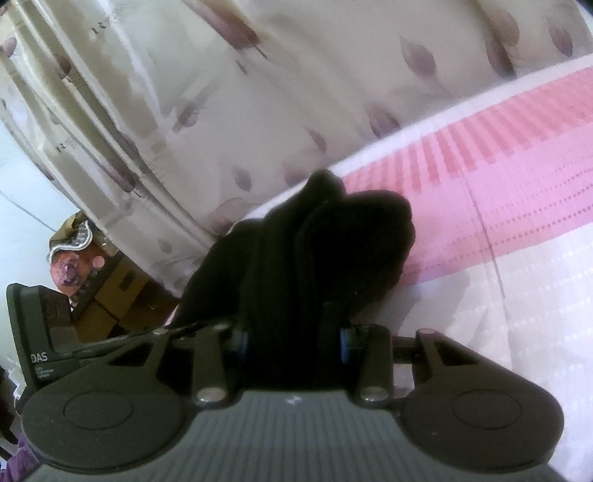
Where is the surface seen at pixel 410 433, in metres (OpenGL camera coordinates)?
(0.023, -0.036, -0.041)

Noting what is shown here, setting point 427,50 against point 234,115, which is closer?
point 427,50

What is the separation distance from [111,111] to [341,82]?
0.578 metres

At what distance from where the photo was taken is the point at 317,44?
1.336 ft

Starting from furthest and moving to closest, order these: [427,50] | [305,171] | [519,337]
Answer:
[305,171], [427,50], [519,337]

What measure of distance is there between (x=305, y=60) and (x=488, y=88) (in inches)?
13.53

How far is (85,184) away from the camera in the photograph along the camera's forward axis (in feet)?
2.792

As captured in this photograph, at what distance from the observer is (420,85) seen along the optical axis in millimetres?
400

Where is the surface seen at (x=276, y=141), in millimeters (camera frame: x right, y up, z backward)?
(-37, 230, -583)

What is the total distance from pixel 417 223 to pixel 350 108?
0.331m

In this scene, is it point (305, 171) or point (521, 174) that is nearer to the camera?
point (521, 174)

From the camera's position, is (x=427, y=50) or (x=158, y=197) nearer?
(x=427, y=50)

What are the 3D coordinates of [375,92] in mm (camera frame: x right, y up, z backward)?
(155, 285, -443)

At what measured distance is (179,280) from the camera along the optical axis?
3.463 feet

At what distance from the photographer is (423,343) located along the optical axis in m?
0.078

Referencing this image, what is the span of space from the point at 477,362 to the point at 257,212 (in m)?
0.665

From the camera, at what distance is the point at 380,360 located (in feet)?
0.227

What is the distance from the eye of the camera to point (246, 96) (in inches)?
20.60

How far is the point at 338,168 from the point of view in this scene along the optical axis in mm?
540

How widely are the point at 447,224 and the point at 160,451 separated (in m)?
0.257

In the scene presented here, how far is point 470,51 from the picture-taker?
0.311 metres

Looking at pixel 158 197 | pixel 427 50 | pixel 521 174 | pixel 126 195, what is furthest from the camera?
pixel 126 195

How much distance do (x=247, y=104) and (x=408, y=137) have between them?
13.47 inches
